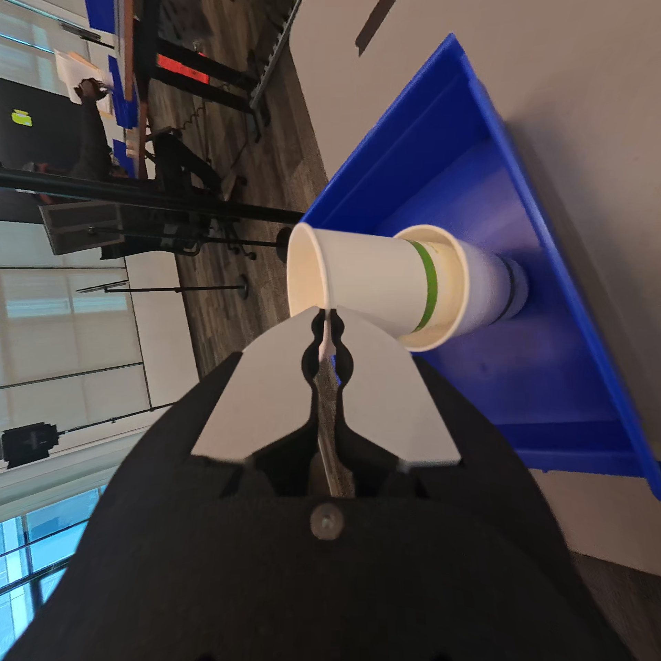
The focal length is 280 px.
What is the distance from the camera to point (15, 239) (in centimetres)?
366.2

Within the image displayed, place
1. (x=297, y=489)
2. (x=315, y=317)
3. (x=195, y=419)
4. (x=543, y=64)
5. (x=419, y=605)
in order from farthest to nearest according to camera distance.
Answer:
(x=297, y=489)
(x=543, y=64)
(x=315, y=317)
(x=195, y=419)
(x=419, y=605)

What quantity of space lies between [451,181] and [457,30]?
13.4 centimetres

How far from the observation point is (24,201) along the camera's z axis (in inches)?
109.06

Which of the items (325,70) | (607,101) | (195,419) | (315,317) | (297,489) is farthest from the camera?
(297,489)

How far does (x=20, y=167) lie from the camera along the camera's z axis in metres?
2.870

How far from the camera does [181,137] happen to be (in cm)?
366.5

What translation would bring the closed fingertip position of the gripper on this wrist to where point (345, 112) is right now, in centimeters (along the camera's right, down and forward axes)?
(2.2, -29.2, 24.1)

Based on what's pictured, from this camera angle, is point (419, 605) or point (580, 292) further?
point (580, 292)

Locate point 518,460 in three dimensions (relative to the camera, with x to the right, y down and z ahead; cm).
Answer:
(4.3, 3.0, 6.4)

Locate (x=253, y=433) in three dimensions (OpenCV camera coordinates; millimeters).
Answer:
(-19, 25, 68)

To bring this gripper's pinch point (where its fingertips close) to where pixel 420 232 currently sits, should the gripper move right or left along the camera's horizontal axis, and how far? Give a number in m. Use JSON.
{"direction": "right", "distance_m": 0.065}

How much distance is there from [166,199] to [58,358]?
13.823ft

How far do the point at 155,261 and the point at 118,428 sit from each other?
8.333 feet

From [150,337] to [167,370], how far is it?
0.564 m

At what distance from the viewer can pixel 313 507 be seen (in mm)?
51

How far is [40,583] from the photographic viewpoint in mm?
3228

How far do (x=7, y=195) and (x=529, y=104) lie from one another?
4.259m

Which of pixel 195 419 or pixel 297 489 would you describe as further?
pixel 297 489

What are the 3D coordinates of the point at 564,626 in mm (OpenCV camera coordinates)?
(33, 42, 39)

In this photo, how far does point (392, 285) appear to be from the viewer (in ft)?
0.521

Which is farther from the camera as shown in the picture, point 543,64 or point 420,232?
point 543,64

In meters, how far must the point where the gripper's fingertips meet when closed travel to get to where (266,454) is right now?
0.089

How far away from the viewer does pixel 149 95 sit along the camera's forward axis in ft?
14.647

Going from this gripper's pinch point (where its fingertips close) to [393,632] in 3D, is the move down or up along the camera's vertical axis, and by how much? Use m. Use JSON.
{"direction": "down", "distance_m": 0.051}

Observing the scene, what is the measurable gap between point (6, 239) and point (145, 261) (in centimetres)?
151.5

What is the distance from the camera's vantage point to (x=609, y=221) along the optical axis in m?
0.200
